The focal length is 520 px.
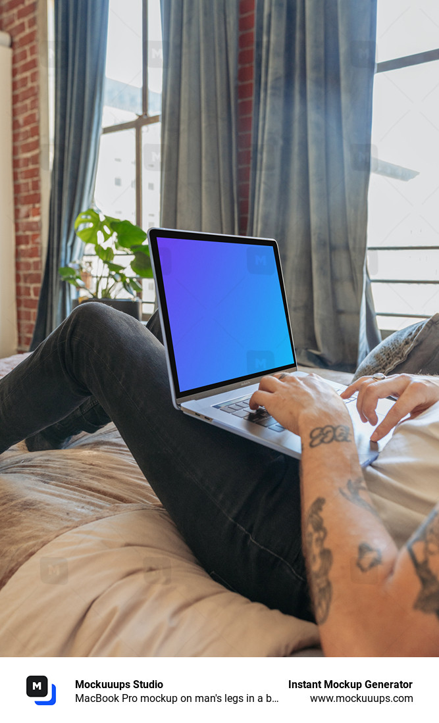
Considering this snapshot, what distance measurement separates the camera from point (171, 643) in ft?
1.78

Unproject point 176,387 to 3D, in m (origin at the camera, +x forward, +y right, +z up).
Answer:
(0.79, -0.07, -0.04)

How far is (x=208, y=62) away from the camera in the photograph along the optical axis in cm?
259

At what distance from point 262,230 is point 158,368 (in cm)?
166

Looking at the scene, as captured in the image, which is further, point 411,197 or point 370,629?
point 411,197

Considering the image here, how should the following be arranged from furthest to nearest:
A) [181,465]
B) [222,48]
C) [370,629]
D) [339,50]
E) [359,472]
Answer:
[222,48]
[339,50]
[181,465]
[359,472]
[370,629]

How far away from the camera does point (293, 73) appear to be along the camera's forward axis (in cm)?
227

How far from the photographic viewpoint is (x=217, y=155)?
261 cm

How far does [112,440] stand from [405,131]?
1.84 m

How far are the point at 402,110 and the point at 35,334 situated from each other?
279cm

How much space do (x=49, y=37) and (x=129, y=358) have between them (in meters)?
3.76

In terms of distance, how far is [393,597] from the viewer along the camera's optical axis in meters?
0.44

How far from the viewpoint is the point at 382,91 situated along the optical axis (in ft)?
7.36

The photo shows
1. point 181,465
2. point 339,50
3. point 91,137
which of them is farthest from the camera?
point 91,137

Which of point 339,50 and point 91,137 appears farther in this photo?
point 91,137

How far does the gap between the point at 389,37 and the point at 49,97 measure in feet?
8.25

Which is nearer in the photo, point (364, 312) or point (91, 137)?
point (364, 312)

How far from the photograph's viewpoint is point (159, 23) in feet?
10.4

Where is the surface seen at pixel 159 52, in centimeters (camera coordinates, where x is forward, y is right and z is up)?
(307, -36, 184)

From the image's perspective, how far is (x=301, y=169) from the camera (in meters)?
2.27

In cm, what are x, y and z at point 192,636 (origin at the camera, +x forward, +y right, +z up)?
(55, -3, -29)

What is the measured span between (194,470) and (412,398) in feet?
1.05

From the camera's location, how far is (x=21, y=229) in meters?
4.03
